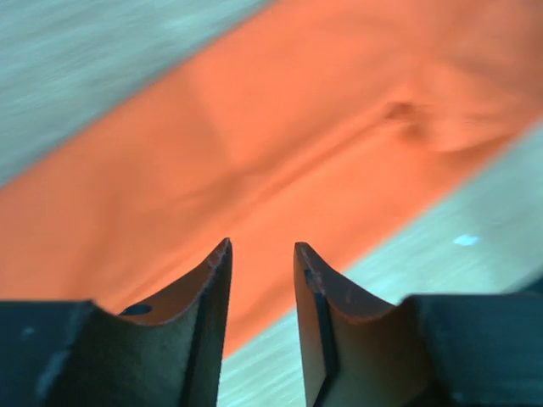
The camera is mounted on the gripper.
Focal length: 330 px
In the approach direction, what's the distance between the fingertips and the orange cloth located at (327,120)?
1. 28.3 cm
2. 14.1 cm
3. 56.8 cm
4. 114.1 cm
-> 2
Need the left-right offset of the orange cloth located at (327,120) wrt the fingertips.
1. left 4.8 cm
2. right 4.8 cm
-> 2
